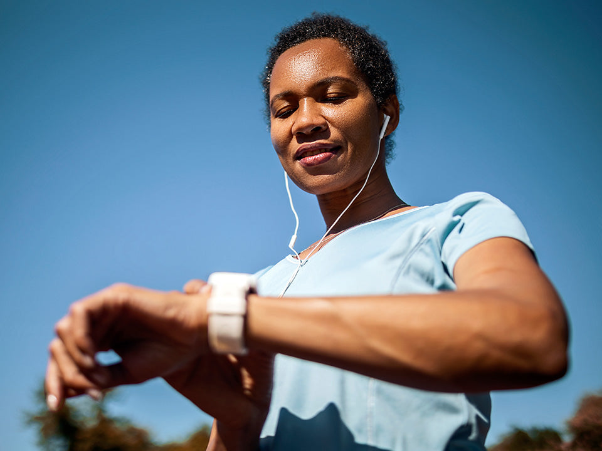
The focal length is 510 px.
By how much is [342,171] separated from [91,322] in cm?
155

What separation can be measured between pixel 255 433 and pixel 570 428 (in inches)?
660

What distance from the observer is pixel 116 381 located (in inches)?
48.2

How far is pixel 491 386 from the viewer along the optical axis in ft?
3.65

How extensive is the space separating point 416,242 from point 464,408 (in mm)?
571

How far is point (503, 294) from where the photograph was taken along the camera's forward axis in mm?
1130

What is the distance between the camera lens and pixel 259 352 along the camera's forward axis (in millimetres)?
1495

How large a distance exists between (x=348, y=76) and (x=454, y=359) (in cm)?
181

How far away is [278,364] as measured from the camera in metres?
1.96

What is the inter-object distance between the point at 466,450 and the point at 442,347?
2.58 ft

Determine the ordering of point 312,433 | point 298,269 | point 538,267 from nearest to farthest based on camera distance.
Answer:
point 538,267
point 312,433
point 298,269

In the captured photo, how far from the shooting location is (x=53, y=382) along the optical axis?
1217 mm

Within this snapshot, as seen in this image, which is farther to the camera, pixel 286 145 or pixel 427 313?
pixel 286 145

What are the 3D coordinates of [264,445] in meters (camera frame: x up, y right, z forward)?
(-0.78, -0.13, 1.83)

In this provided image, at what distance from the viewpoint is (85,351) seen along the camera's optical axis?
3.81 feet

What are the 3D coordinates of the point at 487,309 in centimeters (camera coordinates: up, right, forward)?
(-17, 38, 107)

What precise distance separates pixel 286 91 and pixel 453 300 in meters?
1.71

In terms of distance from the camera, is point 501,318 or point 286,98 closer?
point 501,318

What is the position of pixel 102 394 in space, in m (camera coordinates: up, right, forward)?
(-0.41, -0.48, 1.23)

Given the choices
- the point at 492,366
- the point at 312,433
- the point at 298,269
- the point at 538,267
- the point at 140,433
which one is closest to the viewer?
the point at 492,366

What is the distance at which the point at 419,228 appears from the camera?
1.88m

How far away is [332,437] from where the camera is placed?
1.66m

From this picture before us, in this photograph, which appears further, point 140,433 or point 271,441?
point 140,433
